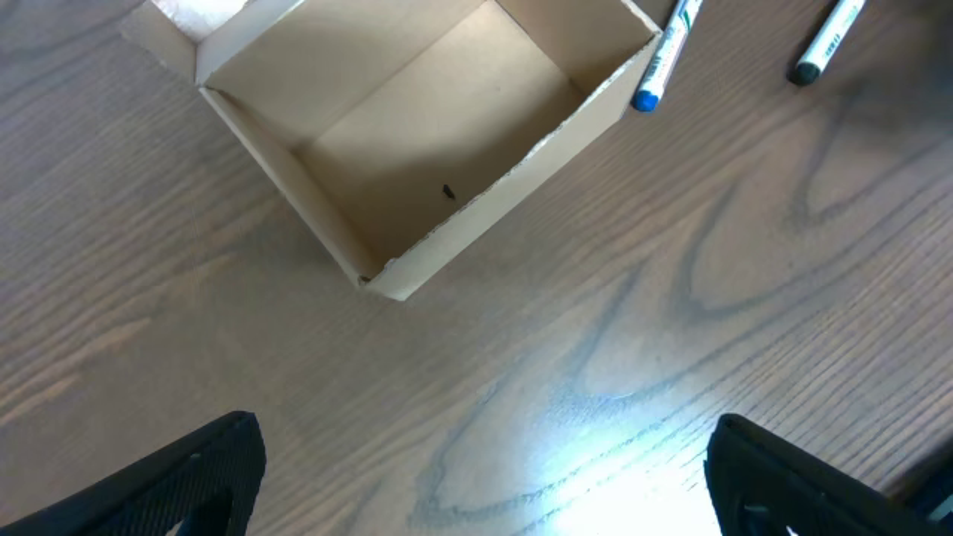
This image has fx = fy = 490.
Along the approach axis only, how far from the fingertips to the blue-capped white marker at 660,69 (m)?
0.272 meters
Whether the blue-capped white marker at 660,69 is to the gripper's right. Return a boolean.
true
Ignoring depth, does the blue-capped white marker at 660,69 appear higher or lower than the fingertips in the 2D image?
higher
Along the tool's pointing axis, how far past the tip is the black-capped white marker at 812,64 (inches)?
10.6 inches
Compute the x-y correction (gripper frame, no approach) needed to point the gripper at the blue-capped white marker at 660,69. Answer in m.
right 0.119 meters, then up 0.051 meters
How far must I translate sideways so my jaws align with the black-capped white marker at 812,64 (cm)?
right 21.6 centimeters
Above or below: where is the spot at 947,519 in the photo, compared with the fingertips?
below
